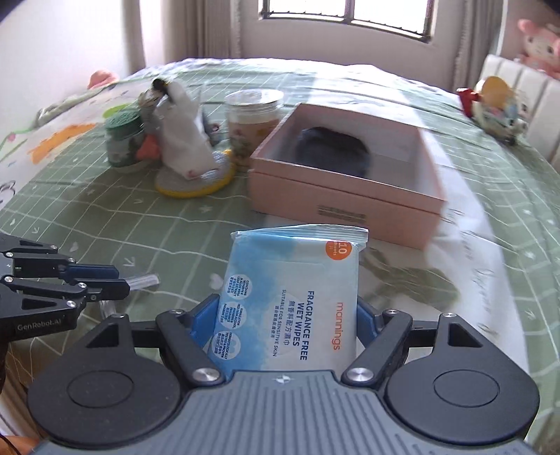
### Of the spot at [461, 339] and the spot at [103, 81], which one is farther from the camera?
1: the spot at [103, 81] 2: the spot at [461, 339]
1: the spot at [103, 81]

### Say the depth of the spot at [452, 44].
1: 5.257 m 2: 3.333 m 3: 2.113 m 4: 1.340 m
4: 1.340 m

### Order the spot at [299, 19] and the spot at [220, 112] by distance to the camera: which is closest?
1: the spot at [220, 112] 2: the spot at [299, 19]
1: the spot at [220, 112]

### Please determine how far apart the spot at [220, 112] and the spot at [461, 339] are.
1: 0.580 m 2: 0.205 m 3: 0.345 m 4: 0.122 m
1: 0.580 m

